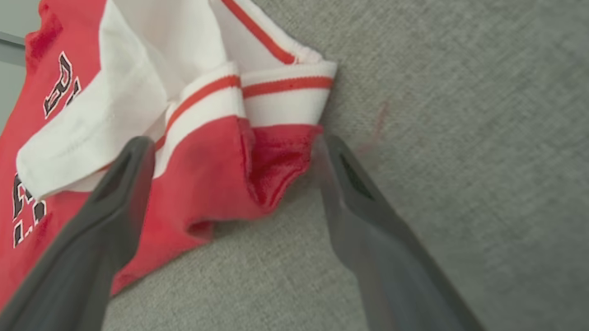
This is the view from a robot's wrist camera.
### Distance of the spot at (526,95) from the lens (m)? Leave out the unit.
0.09

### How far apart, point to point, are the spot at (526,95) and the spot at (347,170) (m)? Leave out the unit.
0.04

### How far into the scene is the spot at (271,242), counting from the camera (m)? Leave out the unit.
0.14

